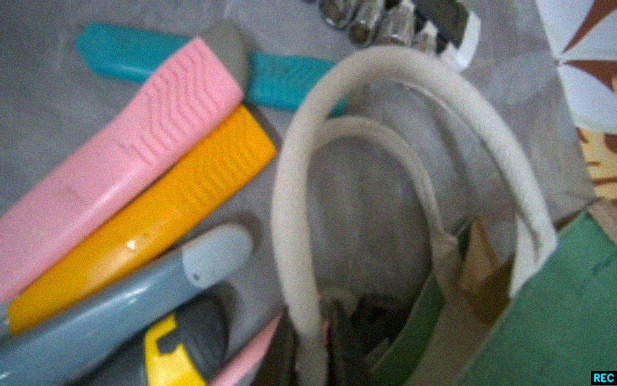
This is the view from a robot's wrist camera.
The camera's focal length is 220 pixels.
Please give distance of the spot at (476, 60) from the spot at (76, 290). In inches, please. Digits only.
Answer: 13.3
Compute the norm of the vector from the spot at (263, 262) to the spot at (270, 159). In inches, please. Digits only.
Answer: 2.4
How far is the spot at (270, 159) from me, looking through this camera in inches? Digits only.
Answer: 5.0
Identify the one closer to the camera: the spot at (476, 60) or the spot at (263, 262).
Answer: spot at (263, 262)
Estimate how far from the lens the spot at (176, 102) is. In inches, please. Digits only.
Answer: 4.0
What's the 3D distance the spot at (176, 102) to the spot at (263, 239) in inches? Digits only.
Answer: 3.3
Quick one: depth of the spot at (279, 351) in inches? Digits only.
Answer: 2.6
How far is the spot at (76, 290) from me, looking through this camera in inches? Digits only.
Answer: 3.8
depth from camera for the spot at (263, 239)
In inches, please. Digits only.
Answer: 5.4
